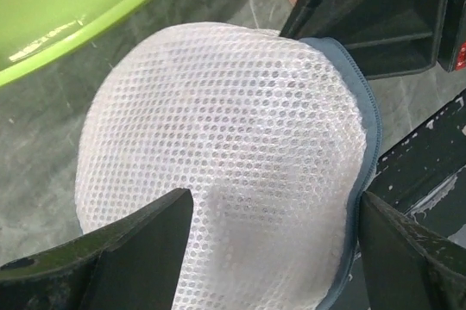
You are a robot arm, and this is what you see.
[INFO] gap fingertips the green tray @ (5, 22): 11.6 inches
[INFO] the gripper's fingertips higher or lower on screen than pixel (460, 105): lower
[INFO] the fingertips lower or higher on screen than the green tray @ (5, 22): lower
